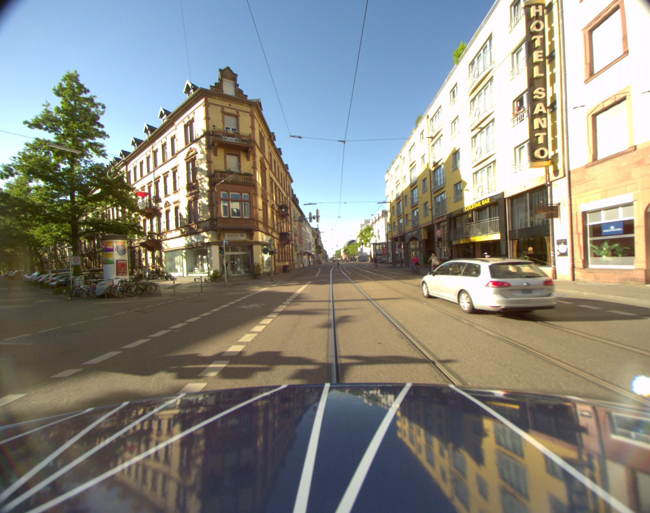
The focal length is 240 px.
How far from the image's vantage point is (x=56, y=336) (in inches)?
255

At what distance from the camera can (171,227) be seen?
25.9m

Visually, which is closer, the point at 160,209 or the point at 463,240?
the point at 463,240

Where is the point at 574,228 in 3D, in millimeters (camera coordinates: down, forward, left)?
(-1290, 10985, -11428)

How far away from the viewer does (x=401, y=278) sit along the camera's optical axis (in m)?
18.3

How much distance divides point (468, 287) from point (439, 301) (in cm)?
169

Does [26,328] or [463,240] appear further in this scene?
[463,240]

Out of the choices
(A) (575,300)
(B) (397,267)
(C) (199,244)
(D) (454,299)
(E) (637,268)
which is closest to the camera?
(A) (575,300)

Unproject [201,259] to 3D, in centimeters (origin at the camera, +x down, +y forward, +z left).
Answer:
(34, 2471, 1261)

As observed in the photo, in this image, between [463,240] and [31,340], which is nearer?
[31,340]

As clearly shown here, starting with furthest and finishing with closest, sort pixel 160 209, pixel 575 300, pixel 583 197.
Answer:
1. pixel 160 209
2. pixel 583 197
3. pixel 575 300

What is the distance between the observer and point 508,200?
15.0 meters

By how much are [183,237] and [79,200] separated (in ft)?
27.6

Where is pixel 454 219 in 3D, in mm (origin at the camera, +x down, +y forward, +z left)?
(-3362, 21986, -11829)

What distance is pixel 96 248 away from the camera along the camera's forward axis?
148 feet

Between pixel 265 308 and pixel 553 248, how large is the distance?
46.1 ft

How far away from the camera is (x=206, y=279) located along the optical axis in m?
21.5

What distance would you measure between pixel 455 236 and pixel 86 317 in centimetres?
2493

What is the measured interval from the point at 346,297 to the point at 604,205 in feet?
36.6

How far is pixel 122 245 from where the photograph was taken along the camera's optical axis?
59.8 ft

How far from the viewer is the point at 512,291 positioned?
4.67 meters

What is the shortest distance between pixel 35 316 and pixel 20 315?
1.78 m

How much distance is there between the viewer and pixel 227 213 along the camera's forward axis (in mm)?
20635
